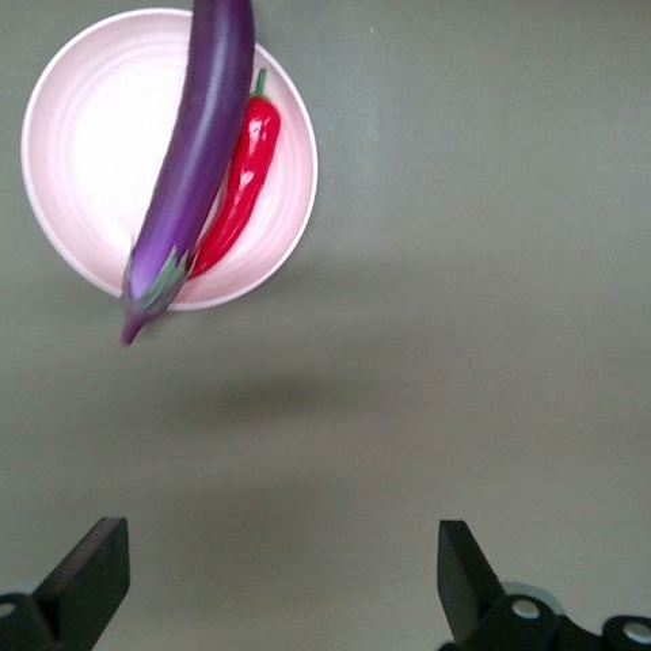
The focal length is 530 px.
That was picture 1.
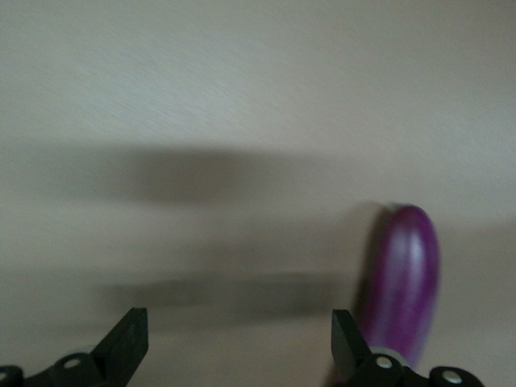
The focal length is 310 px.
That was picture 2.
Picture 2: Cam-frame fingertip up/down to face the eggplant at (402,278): Up
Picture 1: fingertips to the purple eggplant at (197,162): 0.242 m
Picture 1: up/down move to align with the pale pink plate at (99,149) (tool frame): Up: 0.171 m
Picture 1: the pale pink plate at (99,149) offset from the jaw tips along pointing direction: 0.218 m
